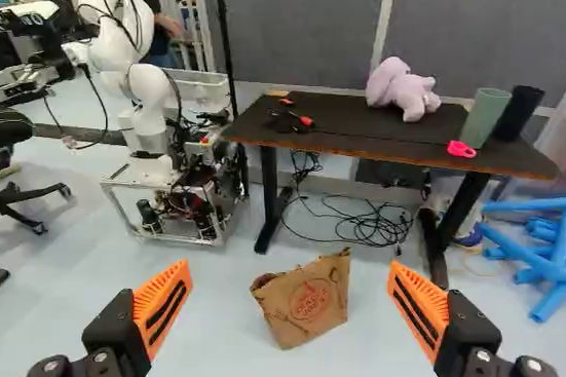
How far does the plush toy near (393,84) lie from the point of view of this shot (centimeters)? 99.3 centimeters.
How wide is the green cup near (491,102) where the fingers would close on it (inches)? 3.3 inches.
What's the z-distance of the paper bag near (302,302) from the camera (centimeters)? 89.0 centimeters.
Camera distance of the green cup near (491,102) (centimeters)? 70.1 centimeters.
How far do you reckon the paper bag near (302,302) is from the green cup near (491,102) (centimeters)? 86.2 centimeters.
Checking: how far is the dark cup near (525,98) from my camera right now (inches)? 29.7 inches.
